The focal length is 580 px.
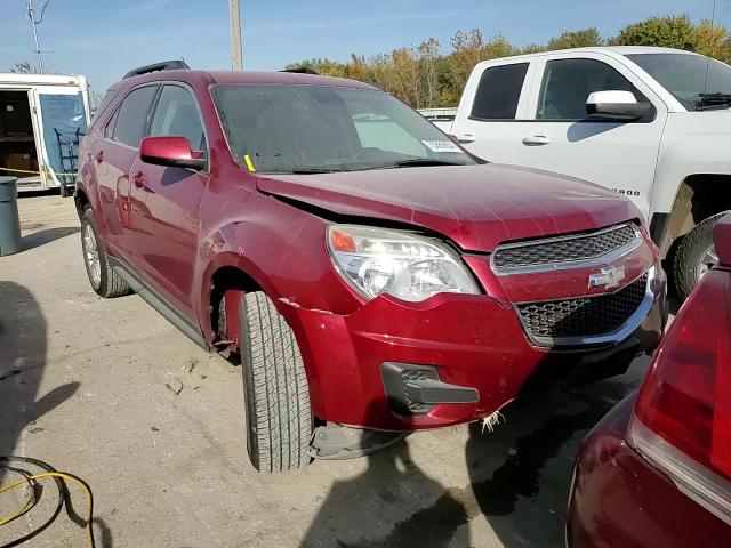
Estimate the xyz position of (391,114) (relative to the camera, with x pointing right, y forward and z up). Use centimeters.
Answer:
(16, 373, 102)

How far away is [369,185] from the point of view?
8.07 ft

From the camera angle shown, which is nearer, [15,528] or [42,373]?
[15,528]

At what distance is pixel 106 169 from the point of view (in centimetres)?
425

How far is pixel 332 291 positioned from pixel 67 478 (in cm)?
153

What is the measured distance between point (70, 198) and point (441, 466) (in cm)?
1265

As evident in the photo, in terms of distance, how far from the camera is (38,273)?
20.1 feet

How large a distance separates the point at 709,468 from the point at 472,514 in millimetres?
1472

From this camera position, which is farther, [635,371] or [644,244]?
[635,371]

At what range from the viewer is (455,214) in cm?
212

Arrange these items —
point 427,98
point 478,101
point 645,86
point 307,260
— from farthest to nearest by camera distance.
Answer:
point 427,98
point 478,101
point 645,86
point 307,260

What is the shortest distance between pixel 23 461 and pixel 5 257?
16.9 feet

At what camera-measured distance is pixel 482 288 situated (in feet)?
6.61

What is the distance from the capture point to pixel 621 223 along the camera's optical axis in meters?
2.49

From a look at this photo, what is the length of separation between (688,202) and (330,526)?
11.8ft

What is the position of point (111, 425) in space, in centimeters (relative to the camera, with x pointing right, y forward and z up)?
(-132, 302, -78)

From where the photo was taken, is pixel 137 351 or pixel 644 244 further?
pixel 137 351

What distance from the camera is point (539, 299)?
2.08 meters

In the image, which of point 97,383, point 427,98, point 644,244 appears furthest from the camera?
point 427,98

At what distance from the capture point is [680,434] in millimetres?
1059

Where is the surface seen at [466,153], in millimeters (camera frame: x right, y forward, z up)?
(628, 3619, 749)

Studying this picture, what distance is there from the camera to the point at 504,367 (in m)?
2.02

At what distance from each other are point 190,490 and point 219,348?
74 centimetres
